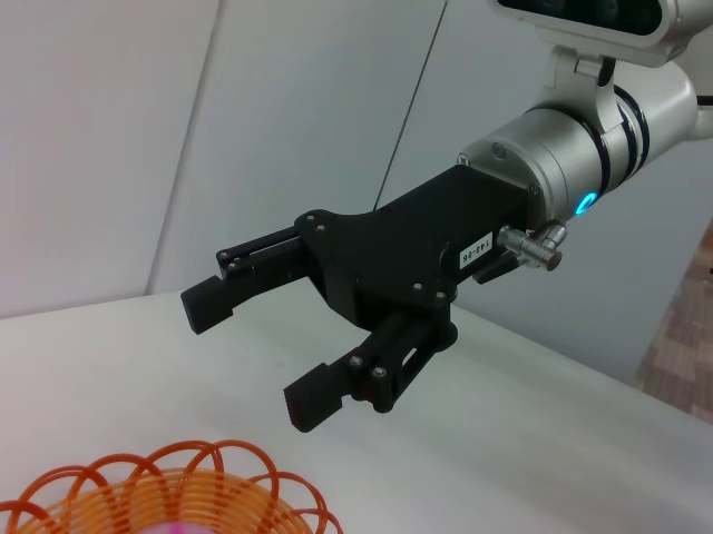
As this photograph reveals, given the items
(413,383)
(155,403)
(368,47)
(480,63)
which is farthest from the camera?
(480,63)

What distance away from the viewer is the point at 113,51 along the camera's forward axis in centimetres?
45.8

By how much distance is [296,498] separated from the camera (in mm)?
385

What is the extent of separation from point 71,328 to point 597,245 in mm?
595

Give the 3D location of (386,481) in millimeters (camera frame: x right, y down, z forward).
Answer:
(24, 135, 433)

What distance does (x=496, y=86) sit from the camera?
84.3cm

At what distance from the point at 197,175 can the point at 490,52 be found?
443 millimetres

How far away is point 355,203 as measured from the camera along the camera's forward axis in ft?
2.810

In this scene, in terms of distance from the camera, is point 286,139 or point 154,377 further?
point 286,139

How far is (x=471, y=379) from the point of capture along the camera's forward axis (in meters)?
0.650

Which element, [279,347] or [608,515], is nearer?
[608,515]

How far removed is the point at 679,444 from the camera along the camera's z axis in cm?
66.1

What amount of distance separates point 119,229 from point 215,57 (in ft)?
0.511

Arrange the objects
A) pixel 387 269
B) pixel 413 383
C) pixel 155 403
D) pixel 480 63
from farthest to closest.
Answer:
1. pixel 480 63
2. pixel 413 383
3. pixel 155 403
4. pixel 387 269

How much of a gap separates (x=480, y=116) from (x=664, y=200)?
0.778ft

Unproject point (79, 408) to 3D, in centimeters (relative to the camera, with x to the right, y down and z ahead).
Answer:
(-15.8, 8.2, 40.2)

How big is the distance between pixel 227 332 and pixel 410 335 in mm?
351

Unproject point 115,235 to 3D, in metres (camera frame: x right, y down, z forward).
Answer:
(-0.180, -0.027, 0.527)

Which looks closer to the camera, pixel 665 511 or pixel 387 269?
pixel 387 269

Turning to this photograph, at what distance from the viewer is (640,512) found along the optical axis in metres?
0.505

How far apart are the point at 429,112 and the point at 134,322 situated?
1.658ft

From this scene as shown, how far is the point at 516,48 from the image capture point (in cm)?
82.9

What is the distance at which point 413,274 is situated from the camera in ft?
0.841
